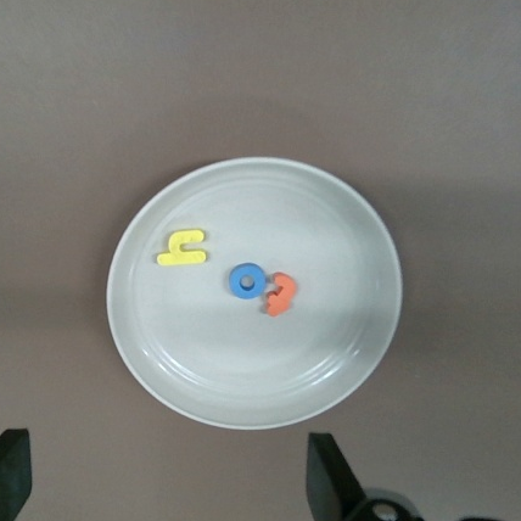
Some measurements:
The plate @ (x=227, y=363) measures 19.7 cm across.
